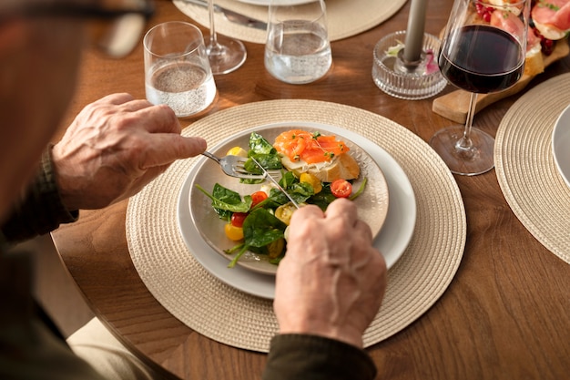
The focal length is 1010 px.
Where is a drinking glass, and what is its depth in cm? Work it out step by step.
Pixel: (178, 68)
Edges: (165, 23), (190, 114)
Apparent size = √((190 − 165)² + (114 − 23)²) = 94 px
True size ≈ 11.7 cm
Depth = focal length × true size ÷ apparent size = 1010 × 11.7 ÷ 94 = 125.7 cm
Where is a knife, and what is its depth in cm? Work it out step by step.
Pixel: (275, 183)
Edges: (251, 157), (298, 208)
Apparent size = √((298 − 251)² + (208 − 157)²) = 69 px
True size ≈ 7.7 cm
Depth = focal length × true size ÷ apparent size = 1010 × 7.7 ÷ 69 = 112.7 cm
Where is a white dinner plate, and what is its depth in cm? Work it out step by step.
Pixel: (265, 282)
Edges: (190, 251), (412, 193)
Apparent size = √((412 − 190)² + (251 − 193)²) = 229 px
True size ≈ 24.8 cm
Depth = focal length × true size ÷ apparent size = 1010 × 24.8 ÷ 229 = 109.4 cm
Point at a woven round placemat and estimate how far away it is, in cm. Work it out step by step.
Pixel: (258, 313)
Edges: (132, 252), (463, 209)
Apparent size = √((463 − 132)² + (252 − 209)²) = 334 px
True size ≈ 36.1 cm
Depth = focal length × true size ÷ apparent size = 1010 × 36.1 ÷ 334 = 109.2 cm
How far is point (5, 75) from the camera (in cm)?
71.3
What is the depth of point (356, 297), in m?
0.955
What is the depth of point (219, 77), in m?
1.318
